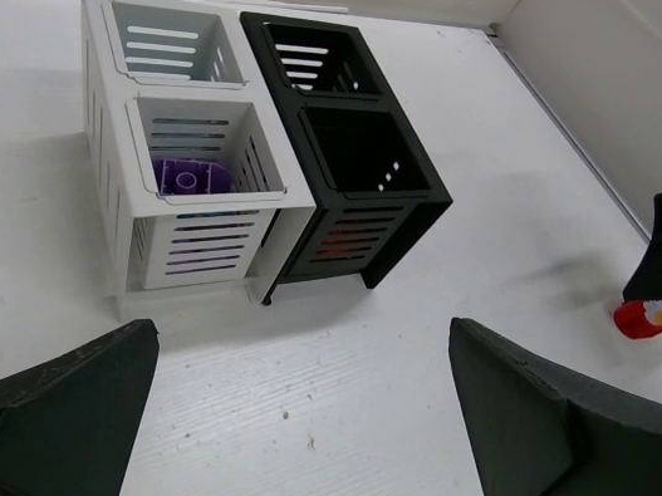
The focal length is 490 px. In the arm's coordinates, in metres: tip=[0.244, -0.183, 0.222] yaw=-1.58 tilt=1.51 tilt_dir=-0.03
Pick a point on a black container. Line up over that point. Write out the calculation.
Black container: pixel (322, 73)
Where the gripper would land: (194, 481)
Gap right in the image ≈ 0.050 m
Gap up in the image ≈ 0.324 m
Image right, in the arm's axes = (cos(yaw), sin(yaw)) = (cos(-1.58), sin(-1.58)) = (-0.009, -1.000)
Image up, in the arm's axes = (-sin(yaw), cos(yaw)) = (1.000, -0.009)
Move = gap right × image right + gap up × image up = 0.050 × (-0.009, -1.000) + 0.324 × (1.000, -0.009) = (0.324, -0.053) m
Goal = tip + move = (0.244, -0.183) + (0.324, -0.053) = (0.568, -0.236) m
Distance to move = √(0.324² + (-0.053)²) = 0.328 m
Lined up before the move (within 0.02 m)? 0.328 ≥ 0.02, so no
